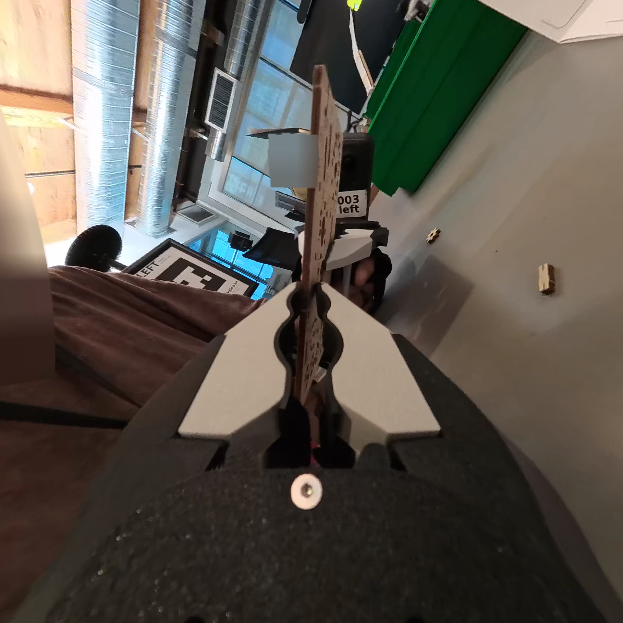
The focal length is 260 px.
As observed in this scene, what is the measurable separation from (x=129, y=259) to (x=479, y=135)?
148.41 inches

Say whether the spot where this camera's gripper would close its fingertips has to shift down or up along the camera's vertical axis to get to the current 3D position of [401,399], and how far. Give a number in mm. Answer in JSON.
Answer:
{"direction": "down", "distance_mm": 39}

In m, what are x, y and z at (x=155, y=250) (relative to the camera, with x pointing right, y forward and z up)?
(-0.453, 0.760, 0.176)

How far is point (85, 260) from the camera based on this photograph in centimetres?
155.1

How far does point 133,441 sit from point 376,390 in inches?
2.46

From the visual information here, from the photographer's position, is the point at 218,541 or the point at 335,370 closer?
the point at 218,541

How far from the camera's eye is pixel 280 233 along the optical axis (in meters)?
1.64

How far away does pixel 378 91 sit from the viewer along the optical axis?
92.3cm

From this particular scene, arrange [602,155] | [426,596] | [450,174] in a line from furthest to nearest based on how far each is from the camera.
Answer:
[450,174], [602,155], [426,596]

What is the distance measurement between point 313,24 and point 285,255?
121.82 inches

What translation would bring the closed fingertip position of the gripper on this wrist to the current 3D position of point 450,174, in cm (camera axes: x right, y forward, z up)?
(15.8, 14.4, 14.1)

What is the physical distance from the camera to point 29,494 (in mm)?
208

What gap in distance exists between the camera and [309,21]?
281.2cm

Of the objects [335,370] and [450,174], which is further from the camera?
[450,174]

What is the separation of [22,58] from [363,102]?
10.293ft

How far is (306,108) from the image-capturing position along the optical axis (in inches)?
168.77

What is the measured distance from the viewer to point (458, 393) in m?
0.07

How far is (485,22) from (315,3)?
12.503ft

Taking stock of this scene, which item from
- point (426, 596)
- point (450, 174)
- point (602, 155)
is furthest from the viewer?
point (450, 174)

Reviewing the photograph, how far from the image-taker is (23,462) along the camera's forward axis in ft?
0.72

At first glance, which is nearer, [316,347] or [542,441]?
[542,441]

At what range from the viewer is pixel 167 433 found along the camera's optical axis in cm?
6.4

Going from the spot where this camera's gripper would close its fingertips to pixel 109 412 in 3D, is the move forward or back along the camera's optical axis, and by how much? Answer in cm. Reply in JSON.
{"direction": "forward", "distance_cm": 12.3}

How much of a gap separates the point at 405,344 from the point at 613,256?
91mm

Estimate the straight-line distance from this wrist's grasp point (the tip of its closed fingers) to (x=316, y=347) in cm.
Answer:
3.9

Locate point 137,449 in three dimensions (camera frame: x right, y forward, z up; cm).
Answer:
(-4.0, 6.0, -3.2)

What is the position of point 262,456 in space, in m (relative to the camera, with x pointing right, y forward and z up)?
(-0.014, 0.073, -0.040)
